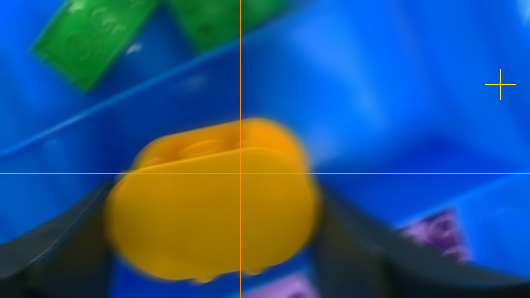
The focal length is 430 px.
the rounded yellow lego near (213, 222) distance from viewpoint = 5 in
